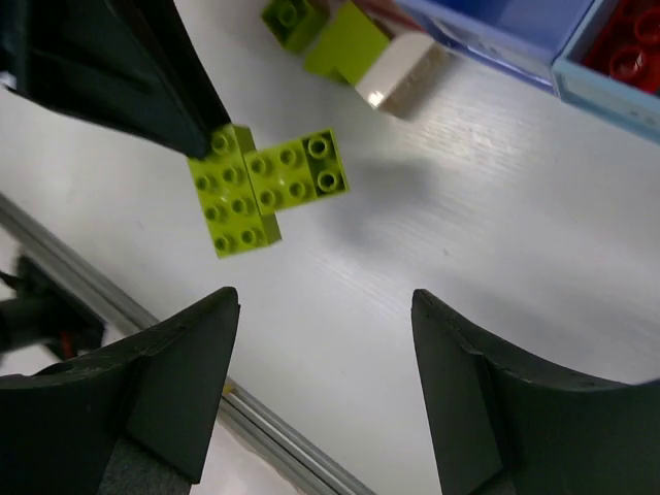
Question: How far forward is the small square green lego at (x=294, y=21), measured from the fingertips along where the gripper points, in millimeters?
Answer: about 196 millimeters

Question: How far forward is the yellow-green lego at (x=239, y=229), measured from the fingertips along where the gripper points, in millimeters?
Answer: about 57 millimeters

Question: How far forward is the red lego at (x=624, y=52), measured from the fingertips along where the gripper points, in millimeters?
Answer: about 99 millimeters

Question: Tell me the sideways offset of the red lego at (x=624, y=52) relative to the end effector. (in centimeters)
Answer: 13.1 centimeters to the right

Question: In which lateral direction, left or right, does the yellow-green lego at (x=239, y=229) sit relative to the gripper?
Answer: left

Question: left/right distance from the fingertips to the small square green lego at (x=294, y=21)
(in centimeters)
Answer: 2.4 centimeters to the left

